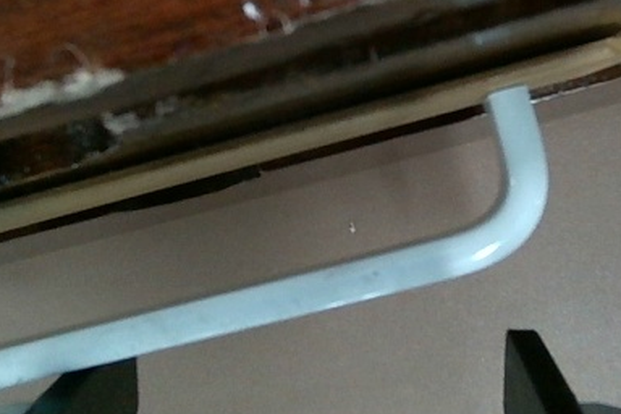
Query: left/right + up/down from the gripper's centerline to the drawer near (243, 156)
In inches, please.
Result: left by 0.4 inches / up by 2.4 inches
Query: Work out how the tool tip must move in its own frame to touch the loop handle near (322, 288). In inches, please.
Result: right by 0.1 inches / up by 1.4 inches / back by 1.7 inches
